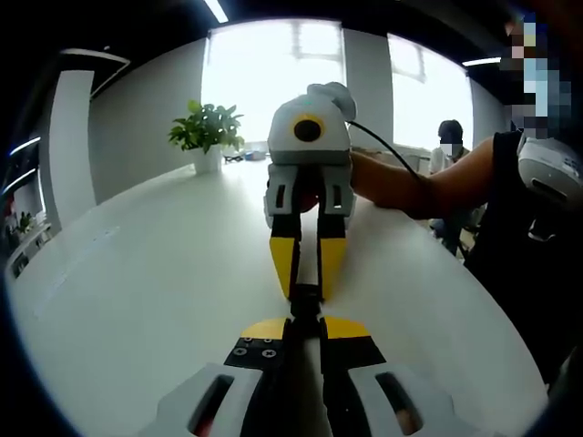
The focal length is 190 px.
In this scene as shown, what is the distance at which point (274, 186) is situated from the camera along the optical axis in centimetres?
18.3

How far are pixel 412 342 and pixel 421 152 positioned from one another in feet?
9.24

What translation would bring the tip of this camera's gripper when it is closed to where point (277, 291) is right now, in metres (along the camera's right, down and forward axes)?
(-0.017, 0.003, 0.036)

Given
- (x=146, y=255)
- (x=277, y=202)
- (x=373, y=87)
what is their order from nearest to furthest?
(x=277, y=202), (x=146, y=255), (x=373, y=87)

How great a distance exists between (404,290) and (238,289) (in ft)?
0.50

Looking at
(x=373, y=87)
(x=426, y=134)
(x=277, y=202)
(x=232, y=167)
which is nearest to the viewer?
(x=277, y=202)

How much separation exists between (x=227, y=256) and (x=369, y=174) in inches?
9.80

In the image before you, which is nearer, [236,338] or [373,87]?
[236,338]

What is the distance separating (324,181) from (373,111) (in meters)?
2.39

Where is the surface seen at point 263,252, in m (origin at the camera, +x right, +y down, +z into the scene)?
(-0.041, 0.025, 0.215)

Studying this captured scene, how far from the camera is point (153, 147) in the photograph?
5.944ft

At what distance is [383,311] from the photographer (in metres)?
0.13

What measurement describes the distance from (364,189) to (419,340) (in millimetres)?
259

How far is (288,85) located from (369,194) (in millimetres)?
2228

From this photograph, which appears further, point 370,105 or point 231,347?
point 370,105

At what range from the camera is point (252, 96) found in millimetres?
1832

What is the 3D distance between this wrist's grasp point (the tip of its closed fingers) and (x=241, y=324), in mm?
46

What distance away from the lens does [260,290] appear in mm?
161

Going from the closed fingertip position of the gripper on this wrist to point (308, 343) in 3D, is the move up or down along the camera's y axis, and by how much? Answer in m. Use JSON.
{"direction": "down", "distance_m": 0.025}

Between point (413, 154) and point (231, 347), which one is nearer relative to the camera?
point (231, 347)

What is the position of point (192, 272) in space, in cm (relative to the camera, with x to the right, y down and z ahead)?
(-11.4, 4.5, 17.9)

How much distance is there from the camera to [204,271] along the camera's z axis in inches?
7.14

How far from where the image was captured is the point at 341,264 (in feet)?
0.63

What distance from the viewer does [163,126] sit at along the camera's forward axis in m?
1.73

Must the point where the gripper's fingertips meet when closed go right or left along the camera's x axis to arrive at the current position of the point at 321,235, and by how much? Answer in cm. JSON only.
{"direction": "right", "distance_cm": 2.0}

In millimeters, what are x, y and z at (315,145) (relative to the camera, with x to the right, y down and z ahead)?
(14, -79, 167)

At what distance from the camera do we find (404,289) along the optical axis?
0.15 meters
